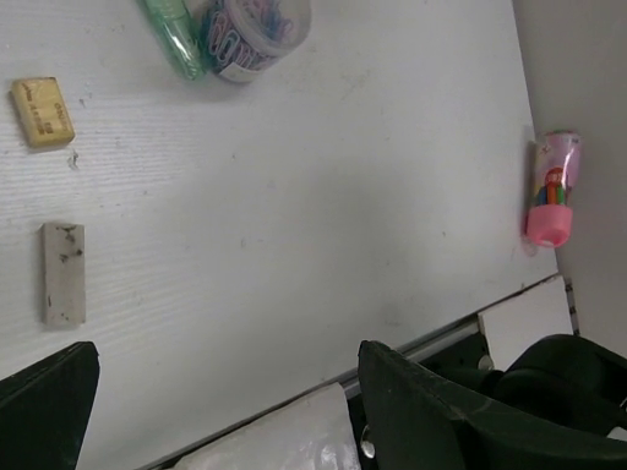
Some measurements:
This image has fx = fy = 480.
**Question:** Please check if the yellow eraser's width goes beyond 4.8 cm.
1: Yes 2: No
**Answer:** 2

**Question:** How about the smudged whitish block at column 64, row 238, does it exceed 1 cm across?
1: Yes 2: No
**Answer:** 1

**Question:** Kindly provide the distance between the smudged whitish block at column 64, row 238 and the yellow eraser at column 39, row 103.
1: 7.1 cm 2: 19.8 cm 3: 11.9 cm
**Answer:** 1

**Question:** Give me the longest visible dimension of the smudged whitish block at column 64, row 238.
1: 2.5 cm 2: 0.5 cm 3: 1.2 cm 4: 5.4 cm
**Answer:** 4

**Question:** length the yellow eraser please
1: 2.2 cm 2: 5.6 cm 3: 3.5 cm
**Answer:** 3

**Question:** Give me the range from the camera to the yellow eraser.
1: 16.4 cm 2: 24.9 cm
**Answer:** 2

